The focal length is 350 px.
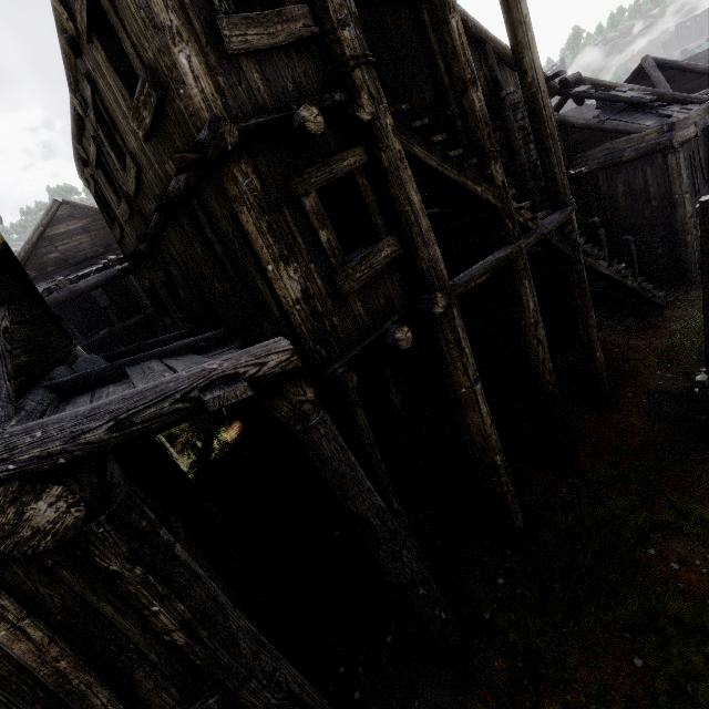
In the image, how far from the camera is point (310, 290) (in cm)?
431

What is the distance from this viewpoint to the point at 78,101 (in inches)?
253

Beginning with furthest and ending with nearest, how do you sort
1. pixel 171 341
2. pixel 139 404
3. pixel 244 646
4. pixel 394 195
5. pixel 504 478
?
pixel 171 341, pixel 504 478, pixel 394 195, pixel 244 646, pixel 139 404

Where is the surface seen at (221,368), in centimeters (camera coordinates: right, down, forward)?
(-126, 13, 335)

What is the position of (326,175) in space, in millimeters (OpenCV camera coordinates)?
(-353, -2234, 4426)

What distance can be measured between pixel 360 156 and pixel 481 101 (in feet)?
9.14

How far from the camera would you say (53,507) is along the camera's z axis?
8.63 ft

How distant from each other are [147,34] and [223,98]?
2.69 ft

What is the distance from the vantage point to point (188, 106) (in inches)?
143

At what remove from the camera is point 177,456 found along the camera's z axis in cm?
1210

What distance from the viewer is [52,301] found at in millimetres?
15000

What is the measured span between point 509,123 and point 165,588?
12523 mm

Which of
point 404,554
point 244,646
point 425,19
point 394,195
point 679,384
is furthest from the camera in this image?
point 679,384

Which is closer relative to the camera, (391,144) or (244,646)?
(244,646)

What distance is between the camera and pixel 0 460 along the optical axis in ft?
8.14

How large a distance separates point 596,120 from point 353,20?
1328 centimetres

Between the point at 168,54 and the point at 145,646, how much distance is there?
5.53 m

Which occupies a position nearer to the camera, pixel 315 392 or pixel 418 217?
pixel 315 392

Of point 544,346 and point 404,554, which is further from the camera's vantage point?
point 544,346

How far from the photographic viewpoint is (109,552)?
2867mm

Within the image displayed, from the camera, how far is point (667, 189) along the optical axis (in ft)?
40.8

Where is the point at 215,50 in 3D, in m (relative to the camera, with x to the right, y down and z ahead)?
(-1.46, -3.19, 3.72)

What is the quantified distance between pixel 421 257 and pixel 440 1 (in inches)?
155
